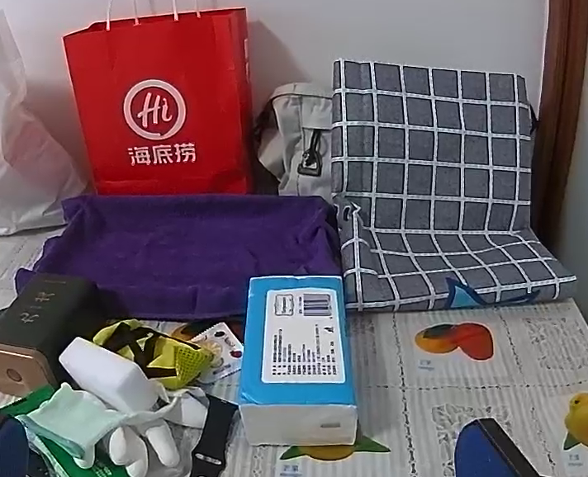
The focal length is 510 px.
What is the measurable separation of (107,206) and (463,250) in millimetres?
480

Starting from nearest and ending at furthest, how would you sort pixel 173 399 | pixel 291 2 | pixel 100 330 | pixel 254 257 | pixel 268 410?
1. pixel 268 410
2. pixel 173 399
3. pixel 100 330
4. pixel 254 257
5. pixel 291 2

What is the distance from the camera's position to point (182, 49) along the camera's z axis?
1.988ft

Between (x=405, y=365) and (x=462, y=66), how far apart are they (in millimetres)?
507

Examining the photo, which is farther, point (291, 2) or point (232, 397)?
point (291, 2)

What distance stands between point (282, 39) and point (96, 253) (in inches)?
16.17

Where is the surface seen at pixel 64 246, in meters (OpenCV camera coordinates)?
(-0.288, 0.007, 0.597)

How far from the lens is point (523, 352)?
0.474 m

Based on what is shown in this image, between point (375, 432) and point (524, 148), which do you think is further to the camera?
point (524, 148)

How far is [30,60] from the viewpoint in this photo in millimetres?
711

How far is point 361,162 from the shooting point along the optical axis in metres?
0.607

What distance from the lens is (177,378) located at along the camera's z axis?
1.386ft

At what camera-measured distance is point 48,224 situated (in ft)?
2.228

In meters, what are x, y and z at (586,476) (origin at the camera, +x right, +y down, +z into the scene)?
(0.254, 0.193, 0.344)

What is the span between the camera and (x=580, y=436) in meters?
0.380

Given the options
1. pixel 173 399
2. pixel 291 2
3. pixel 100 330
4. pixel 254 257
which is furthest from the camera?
pixel 291 2

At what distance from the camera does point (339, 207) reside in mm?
609

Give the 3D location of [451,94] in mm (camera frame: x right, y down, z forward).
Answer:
(206, -187, 621)

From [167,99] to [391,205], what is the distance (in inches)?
12.55

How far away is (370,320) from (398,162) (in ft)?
0.676

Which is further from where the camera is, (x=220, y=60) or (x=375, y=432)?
(x=220, y=60)

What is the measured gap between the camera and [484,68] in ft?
2.439

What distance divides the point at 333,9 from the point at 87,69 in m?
0.361
